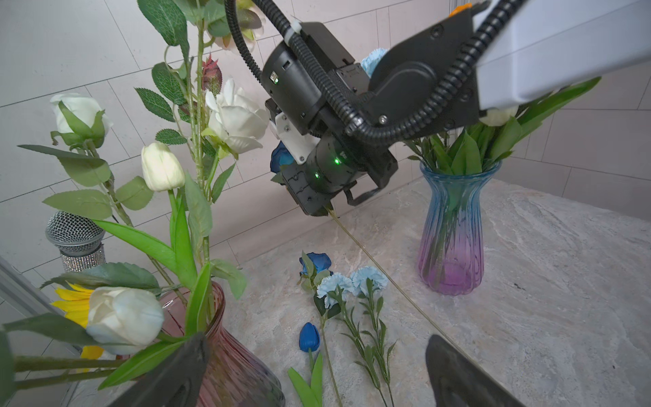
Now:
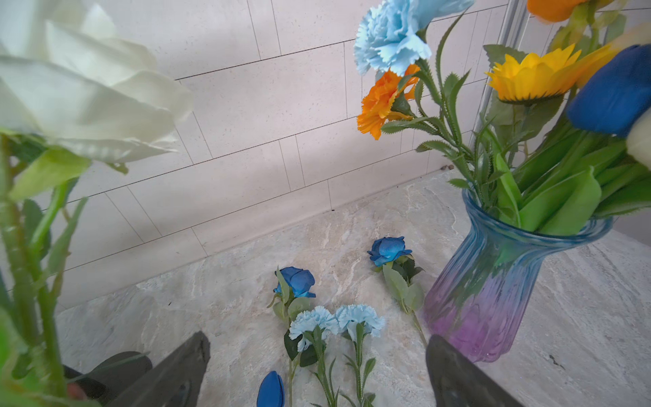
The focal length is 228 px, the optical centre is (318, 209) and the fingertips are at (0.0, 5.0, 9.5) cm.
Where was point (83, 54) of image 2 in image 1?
[243, 103]
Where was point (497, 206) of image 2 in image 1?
[439, 168]
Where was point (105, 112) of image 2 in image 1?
[248, 125]
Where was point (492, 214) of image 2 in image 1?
[436, 172]
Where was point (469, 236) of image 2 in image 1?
[434, 199]
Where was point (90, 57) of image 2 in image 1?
[245, 104]
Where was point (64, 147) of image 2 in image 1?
[229, 141]
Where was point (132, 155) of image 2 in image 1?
[248, 146]
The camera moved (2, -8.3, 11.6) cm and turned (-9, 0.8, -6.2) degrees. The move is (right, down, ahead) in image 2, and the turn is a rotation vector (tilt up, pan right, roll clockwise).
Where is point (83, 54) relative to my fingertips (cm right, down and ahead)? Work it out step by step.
Match in image 1: (243, 103)
Lens distortion: small
Without the rotation = (243, 103) rotated by (9, -0.8, 6.2) degrees = (247, 46)
Shift in x = 247 − 83 = 164 px
Pixels from centre = 247 − 318 = -71 px
Depth = (focal length × move right − pixels from centre × move ahead) ÷ shift = (228 × 2 − (-71) × 11.6) ÷ 164 = (456 − (-823.6)) ÷ 164 = 1279.6 ÷ 164 = 7.8 cm
Right of the camera ≈ -8.1 cm
Down from the camera ≈ -5.0 cm
From the fingertips = (right, down, depth) − fingertips = (-8.1, -5.0, 7.8) − (0.0, 5.0, 9.5) = (-8.1, -10.0, -1.7) cm
Between the fingers? no
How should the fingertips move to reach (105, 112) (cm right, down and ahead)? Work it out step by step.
Match in image 1: (248, 125)
Lens distortion: small
Without the rotation = (248, 125) rotated by (9, -0.8, 6.2) degrees = (251, 73)
Shift in x = 251 − 105 = 146 px
Pixels from centre = 251 − 318 = -67 px
Depth = (focal length × move right − pixels from centre × move ahead) ÷ shift = (228 × 2 − (-67) × 11.6) ÷ 146 = (456 − (-777.2)) ÷ 146 = 1233.2 ÷ 146 = 8.4 cm
Right of the camera ≈ -7.9 cm
Down from the camera ≈ -3.4 cm
From the fingertips = (right, down, depth) − fingertips = (-7.9, -3.4, 8.4) − (0.0, 5.0, 9.5) = (-7.9, -8.4, -1.1) cm
Between the fingers? no
